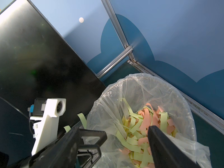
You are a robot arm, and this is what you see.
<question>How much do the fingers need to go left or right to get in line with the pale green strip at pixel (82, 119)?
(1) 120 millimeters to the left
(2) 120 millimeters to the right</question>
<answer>1</answer>
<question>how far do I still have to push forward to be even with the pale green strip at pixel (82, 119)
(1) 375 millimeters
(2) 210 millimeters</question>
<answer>2</answer>
